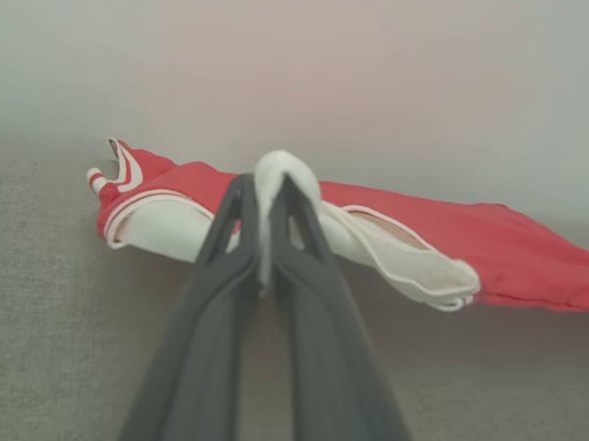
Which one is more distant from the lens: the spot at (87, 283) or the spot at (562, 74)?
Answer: spot at (562, 74)
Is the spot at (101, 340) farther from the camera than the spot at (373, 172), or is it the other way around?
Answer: spot at (373, 172)
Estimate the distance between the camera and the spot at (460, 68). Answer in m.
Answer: 0.525
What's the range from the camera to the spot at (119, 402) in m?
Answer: 0.216
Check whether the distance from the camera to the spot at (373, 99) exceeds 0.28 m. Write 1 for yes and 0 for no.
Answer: 1
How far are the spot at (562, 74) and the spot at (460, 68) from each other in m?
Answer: 0.137
